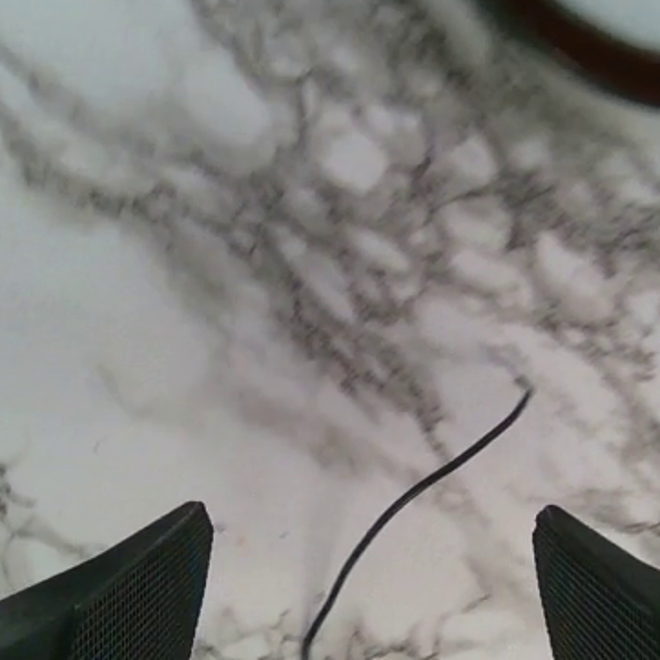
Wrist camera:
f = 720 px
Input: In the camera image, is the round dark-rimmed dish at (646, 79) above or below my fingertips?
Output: In the camera image, the round dark-rimmed dish at (646, 79) is above the fingertips.
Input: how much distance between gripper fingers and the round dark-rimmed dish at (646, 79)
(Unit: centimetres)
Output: 19.3 cm from the fingertips.
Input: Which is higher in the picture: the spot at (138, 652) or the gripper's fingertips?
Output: In the picture, the gripper's fingertips appear higher than the spot at (138, 652).
